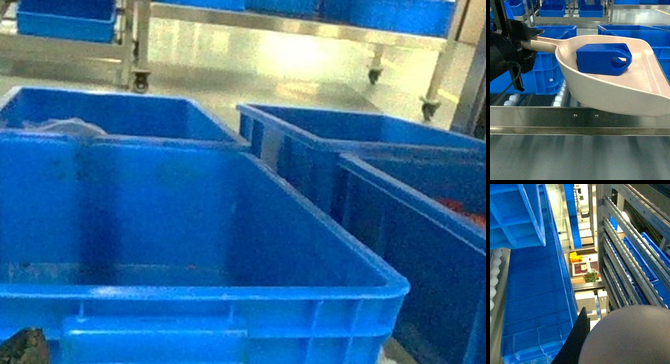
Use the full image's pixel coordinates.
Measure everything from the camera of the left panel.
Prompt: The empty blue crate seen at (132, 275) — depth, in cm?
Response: about 73.7 centimeters

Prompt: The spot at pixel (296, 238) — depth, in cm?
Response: about 53.8 centimeters

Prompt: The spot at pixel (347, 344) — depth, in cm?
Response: about 35.5 centimeters

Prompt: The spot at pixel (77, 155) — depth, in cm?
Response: about 70.0 centimeters

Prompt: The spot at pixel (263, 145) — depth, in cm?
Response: about 105.4 centimeters

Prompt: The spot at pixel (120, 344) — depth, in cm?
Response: about 30.6 centimeters

